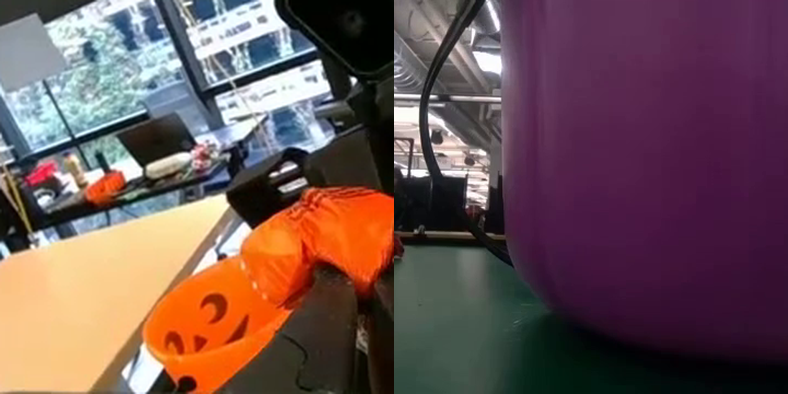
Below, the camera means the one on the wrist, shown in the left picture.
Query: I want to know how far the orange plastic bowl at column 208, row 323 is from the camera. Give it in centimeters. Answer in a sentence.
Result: The camera sees the orange plastic bowl at column 208, row 323 at a depth of 58.2 cm.
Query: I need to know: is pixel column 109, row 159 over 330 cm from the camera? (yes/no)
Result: No.
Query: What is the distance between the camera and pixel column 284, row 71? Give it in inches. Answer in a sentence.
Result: Pixel column 284, row 71 is at a depth of 130.1 in.
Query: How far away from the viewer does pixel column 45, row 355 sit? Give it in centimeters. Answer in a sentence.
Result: The estimated depth of pixel column 45, row 355 from the camera is 84.4 cm.
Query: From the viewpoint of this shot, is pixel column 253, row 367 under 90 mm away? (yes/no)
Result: Yes.
